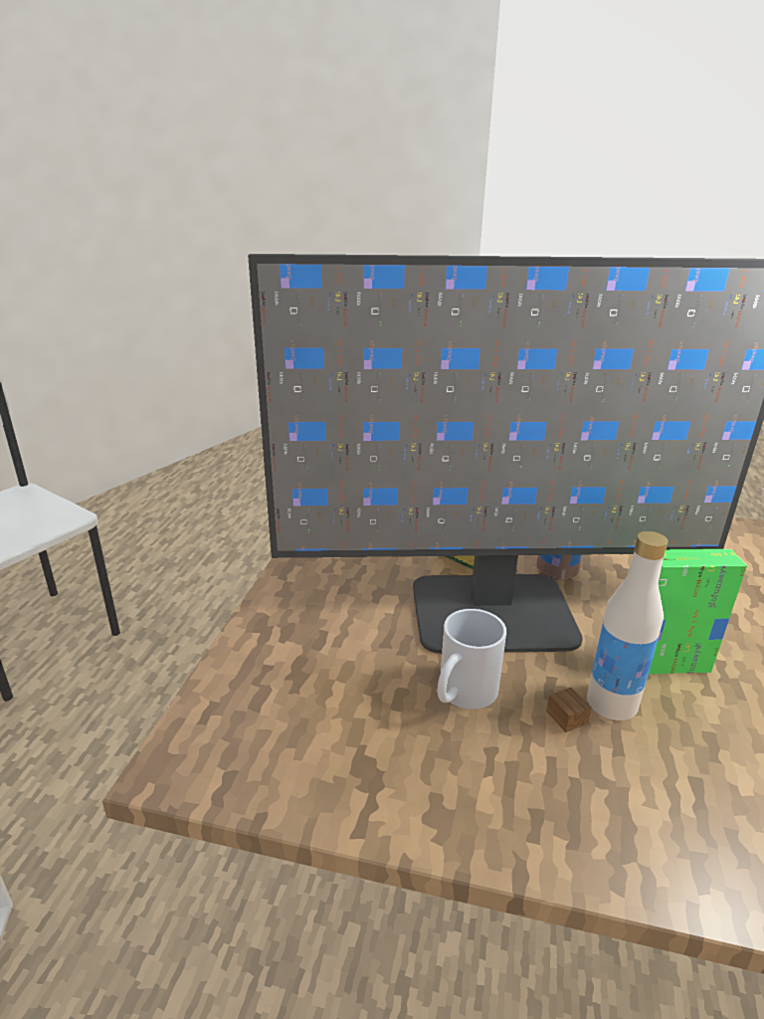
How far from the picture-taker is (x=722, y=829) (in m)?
0.657

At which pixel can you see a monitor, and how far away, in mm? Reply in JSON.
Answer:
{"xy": [504, 415], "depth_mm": 802}

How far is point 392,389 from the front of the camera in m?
0.781

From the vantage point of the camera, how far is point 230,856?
159.5cm

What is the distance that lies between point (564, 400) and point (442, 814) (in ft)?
1.579

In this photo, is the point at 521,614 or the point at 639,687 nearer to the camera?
the point at 639,687

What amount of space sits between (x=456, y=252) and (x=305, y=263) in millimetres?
4888

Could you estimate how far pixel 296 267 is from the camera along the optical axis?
0.710m

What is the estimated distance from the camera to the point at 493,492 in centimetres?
85.3

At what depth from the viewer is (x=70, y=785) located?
69.35 inches

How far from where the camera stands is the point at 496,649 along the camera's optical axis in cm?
75.6

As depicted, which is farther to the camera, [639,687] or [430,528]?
[430,528]

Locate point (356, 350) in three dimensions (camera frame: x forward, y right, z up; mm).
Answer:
(757, -29, 180)

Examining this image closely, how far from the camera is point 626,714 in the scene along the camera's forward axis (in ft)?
2.545

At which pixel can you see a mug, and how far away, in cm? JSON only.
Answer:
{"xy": [472, 662], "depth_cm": 75.7}

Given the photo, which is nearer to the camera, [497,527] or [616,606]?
[616,606]

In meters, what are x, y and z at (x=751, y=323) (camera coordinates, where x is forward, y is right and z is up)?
(0.762, 0.423, 0.212)

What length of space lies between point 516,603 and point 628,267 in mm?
468

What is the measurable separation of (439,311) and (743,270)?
1.106 ft
